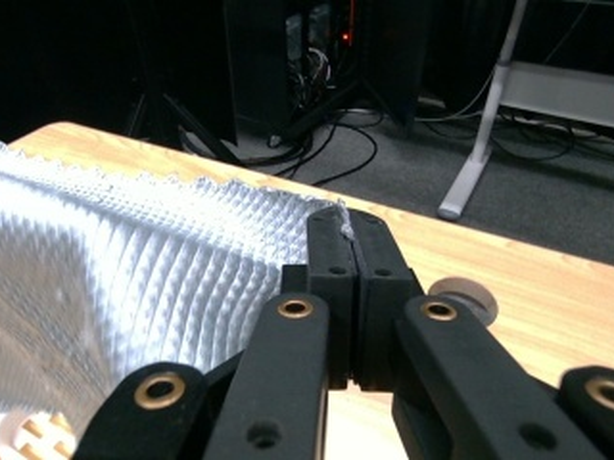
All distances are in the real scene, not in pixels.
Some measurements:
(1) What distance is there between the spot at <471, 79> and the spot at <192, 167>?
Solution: Roughly 153.4 centimeters.
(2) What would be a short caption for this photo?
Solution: Gripper holding a shiny silver sheet
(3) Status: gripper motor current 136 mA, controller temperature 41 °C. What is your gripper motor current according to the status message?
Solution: The gripper motor current is 136 mA.
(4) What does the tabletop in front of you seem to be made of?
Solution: It seems to be made of light-coloured wood or a wood-look laminate.
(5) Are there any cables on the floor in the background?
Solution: Yes, there are dark cables lying on the floor.
